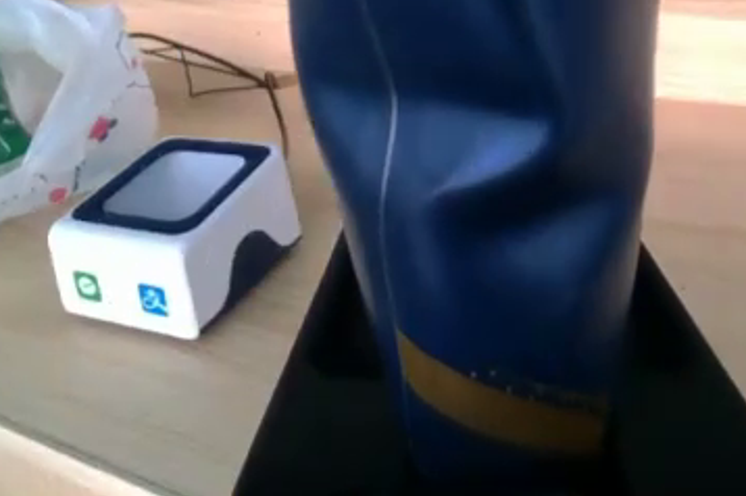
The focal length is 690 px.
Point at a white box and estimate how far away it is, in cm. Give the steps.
Location: (173, 238)
Edge pixels: (82, 314), (282, 157)
Apparent size = √((282 − 82)² + (314 − 157)²) = 254 px
True size ≈ 14.9 cm
Distance from the camera = focal length × true size ÷ apparent size = 690 × 14.9 ÷ 254 = 40.5 cm
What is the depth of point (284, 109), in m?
0.746
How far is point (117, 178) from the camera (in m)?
0.434
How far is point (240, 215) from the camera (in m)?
0.414
